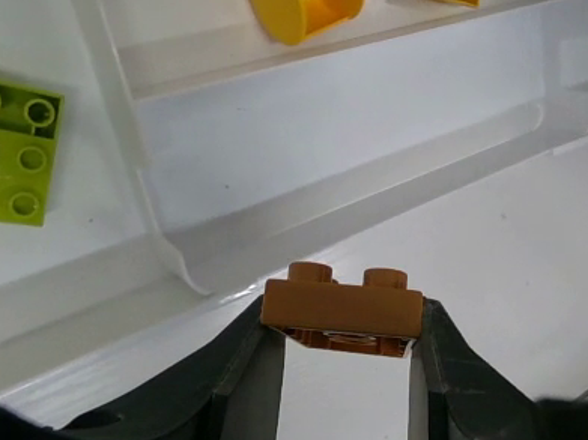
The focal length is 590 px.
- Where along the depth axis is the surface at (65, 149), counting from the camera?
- Somewhere near 23.5 centimeters.
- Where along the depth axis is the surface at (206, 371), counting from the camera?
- Somewhere near 9.6 centimeters.
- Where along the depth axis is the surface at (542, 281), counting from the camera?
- Somewhere near 41.3 centimeters.
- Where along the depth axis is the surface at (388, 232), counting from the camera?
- Somewhere near 32.7 centimeters.
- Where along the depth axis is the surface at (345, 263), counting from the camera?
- Somewhere near 31.7 centimeters.
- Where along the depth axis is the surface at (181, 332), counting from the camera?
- Somewhere near 27.6 centimeters.
